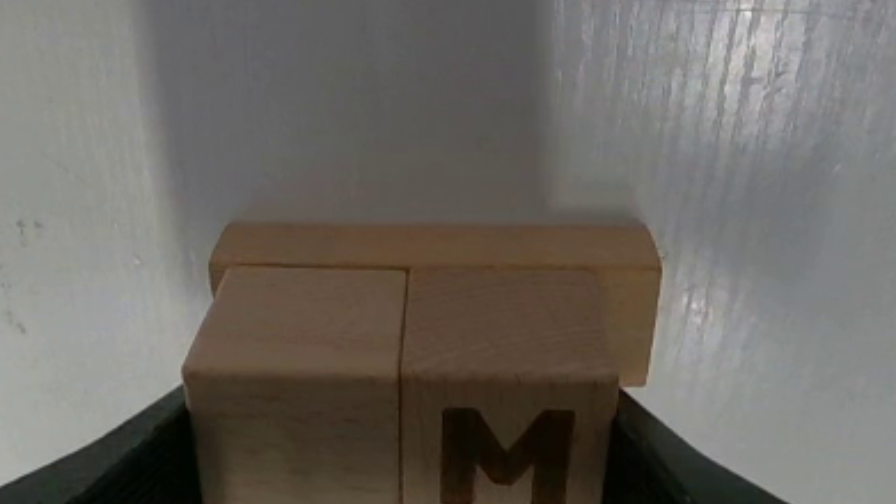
<question>Facing the same way as the lens, would the plain cube near <296, 402> be off to your right or left?</question>
<answer>Left.</answer>
<question>Because of the plain cube near <296, 402>, which side of the frame is the safe lane, left or right?</question>
<answer>Right.</answer>
